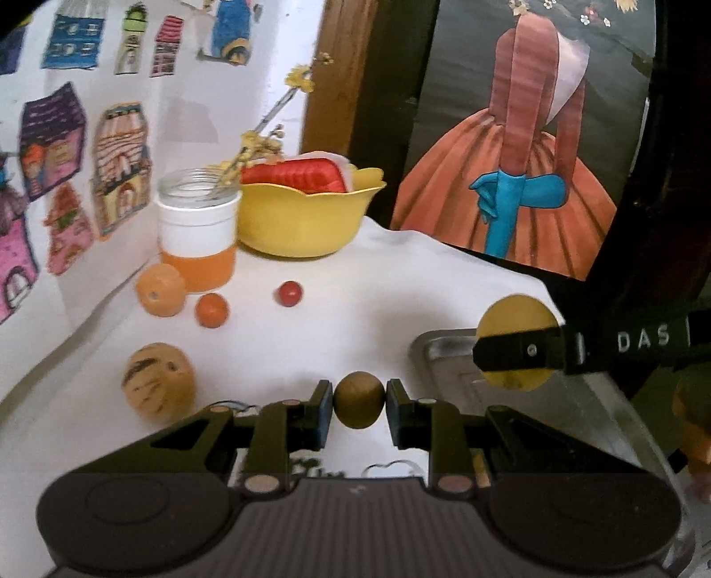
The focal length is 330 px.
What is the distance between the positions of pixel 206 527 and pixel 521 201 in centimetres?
82.9

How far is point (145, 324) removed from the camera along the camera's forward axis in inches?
9.70

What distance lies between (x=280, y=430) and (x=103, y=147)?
0.777ft

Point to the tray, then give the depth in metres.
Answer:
(444, 351), 0.286 metres

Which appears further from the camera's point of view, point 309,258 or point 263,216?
point 309,258

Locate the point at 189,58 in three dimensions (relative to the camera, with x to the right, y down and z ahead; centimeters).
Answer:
(-16.5, -24.6, 22.1)

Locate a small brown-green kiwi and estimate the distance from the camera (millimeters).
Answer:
[359,405], 147 millimeters

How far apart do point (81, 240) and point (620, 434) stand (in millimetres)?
465

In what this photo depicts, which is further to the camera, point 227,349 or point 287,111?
point 287,111

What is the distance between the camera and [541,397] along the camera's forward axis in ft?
0.835

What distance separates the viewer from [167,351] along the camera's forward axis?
181mm

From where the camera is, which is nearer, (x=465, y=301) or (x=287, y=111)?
(x=465, y=301)

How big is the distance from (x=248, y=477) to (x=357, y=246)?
0.405 m

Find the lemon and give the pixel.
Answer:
[517,320]

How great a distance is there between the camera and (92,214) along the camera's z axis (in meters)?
0.174

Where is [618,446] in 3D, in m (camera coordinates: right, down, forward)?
(0.228, 0.120, 0.203)

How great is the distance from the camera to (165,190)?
0.806ft

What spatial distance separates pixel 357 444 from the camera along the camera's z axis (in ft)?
0.661

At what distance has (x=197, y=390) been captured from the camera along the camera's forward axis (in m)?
0.209

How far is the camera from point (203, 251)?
27.1 cm
